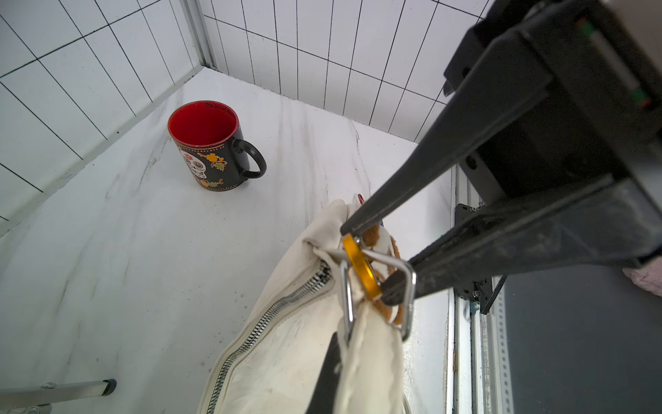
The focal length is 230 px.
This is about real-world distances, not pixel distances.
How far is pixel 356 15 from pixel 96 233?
594mm

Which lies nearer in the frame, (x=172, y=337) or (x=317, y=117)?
(x=172, y=337)

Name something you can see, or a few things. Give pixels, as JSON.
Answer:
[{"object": "silver rectangular ring", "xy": [410, 305]}]

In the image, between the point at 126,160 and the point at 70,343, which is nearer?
the point at 70,343

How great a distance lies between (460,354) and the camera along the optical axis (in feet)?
1.227

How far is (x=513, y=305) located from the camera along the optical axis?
1.405ft

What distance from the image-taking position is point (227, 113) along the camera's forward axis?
1.283 feet

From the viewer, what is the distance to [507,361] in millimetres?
380

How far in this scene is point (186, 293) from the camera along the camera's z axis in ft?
1.124

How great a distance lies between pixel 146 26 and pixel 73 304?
49.7 cm

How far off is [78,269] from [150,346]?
0.155 meters

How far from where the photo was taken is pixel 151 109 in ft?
1.649

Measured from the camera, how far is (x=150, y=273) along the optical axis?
1.140 feet

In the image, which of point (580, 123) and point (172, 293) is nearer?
point (580, 123)

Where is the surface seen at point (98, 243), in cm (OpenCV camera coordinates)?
(-37.2, 5.1, 35.4)

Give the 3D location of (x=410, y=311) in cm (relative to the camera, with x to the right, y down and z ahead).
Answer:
(2.3, 3.4, 8.1)

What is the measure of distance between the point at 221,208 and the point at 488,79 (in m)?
0.439

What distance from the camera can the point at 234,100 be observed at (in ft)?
1.843
